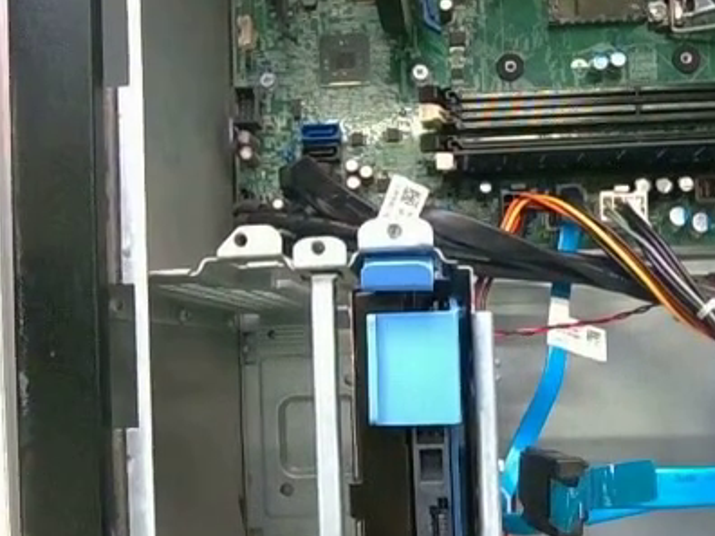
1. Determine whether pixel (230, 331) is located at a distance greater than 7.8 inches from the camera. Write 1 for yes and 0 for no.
1
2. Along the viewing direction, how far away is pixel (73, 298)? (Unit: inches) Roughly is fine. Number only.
6
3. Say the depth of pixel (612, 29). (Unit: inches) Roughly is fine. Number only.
12
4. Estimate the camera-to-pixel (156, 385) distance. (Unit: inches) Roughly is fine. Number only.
9
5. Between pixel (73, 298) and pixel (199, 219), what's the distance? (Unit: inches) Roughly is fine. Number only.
4
